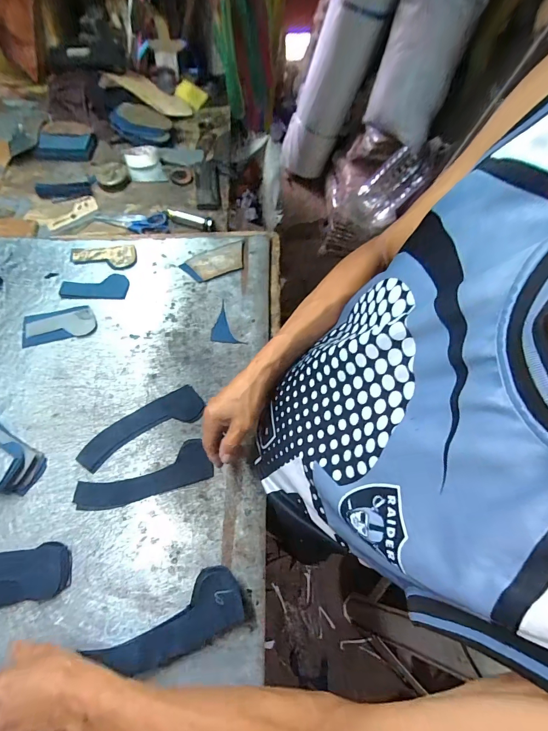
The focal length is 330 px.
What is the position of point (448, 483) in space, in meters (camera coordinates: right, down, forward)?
(0.103, 0.074, 0.214)

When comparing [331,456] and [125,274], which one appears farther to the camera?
[125,274]

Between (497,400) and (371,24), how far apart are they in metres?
2.172

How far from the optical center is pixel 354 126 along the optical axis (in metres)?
2.064

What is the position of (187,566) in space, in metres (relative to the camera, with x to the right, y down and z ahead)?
(-0.124, 0.283, 0.430)

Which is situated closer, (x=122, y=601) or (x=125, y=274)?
(x=122, y=601)

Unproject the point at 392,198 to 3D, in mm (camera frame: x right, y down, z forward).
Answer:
(530, -776, 1740)

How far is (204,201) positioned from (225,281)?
0.258 metres

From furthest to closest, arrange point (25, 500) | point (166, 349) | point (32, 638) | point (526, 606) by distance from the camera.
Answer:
point (166, 349)
point (25, 500)
point (32, 638)
point (526, 606)

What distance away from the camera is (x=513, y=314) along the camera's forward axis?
19.4 cm

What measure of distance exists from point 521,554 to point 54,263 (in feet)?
2.665

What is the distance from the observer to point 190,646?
381 millimetres

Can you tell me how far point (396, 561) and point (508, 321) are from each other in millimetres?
168

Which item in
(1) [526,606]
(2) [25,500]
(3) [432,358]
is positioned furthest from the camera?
(2) [25,500]

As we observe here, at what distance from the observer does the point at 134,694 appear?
0.265 m

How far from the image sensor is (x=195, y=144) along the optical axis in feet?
3.073

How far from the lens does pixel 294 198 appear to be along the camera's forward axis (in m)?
2.093

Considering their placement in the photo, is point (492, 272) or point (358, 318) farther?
point (358, 318)

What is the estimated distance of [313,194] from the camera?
221.6 cm

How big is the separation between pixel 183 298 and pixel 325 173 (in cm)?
202.5

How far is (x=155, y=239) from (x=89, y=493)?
51.6cm

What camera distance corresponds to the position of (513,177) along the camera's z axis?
0.219 metres

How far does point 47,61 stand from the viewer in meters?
0.876
